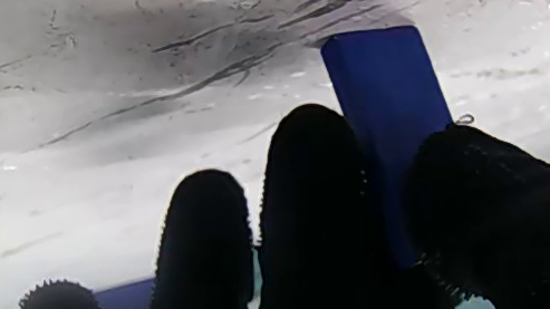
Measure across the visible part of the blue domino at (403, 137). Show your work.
Actual size ≈ 1.7 cm
Endpoints: (365, 152), (453, 120)
Apparent size = √((453 - 365)² + (152 - 120)²) = 94 px
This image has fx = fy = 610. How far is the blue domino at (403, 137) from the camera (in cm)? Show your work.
Distance from the camera = focal length × actual size / apparent size = 610 × 1.7 / 94 = 11.0 cm
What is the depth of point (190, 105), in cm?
11.6
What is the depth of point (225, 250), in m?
0.118
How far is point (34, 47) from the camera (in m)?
0.075
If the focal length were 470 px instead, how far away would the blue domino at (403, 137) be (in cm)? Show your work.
Distance from the camera = focal length × actual size / apparent size = 470 × 1.7 / 94 = 8.5 cm
